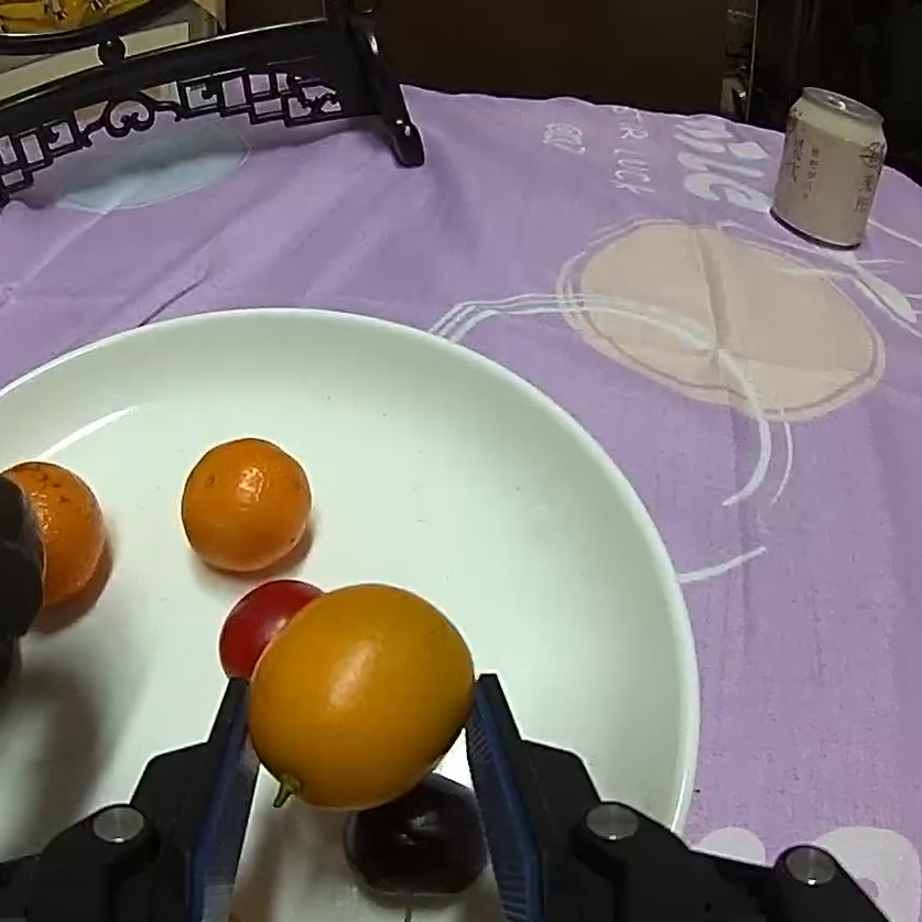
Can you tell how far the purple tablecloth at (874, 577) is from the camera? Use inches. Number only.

7

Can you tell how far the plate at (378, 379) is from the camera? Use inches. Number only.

9

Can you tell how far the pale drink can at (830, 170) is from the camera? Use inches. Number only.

11

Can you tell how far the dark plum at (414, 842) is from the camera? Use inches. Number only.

5

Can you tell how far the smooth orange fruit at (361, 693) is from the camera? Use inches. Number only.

4

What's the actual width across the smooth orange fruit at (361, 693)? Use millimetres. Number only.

38

